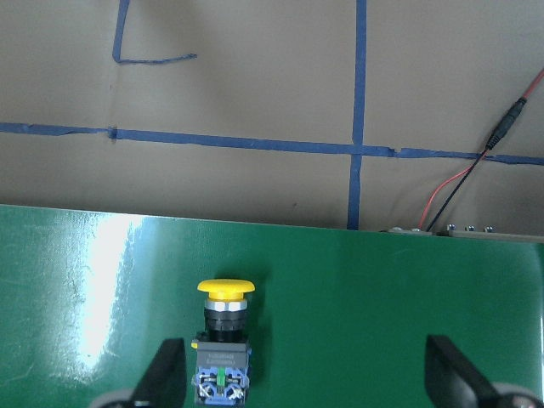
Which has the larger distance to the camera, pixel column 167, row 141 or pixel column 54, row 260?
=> Pixel column 167, row 141
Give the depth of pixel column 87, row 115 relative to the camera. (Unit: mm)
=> 384 millimeters
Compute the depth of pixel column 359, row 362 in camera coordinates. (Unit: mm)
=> 280 millimeters
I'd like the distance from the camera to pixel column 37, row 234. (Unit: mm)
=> 297 millimeters
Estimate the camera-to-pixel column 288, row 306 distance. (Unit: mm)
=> 286 millimeters
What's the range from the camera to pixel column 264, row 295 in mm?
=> 288 millimeters
